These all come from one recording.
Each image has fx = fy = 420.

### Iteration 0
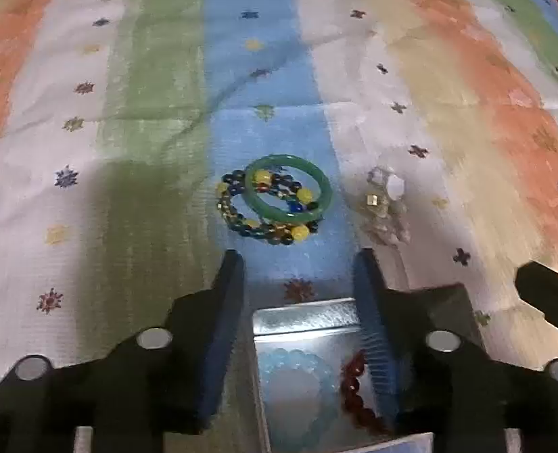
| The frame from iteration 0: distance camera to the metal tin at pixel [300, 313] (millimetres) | 245 |

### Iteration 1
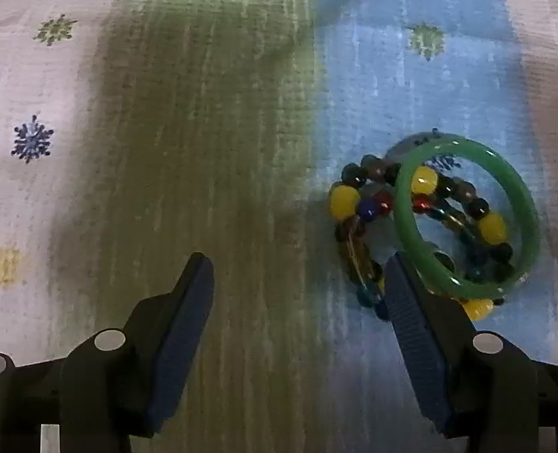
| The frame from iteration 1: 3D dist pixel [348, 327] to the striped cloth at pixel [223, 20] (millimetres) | 148 |
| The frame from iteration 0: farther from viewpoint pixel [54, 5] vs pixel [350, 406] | pixel [54, 5] |
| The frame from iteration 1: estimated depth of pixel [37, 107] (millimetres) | 163 |
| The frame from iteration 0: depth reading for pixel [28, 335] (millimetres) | 257 |
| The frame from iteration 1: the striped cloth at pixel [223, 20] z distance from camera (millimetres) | 179 |
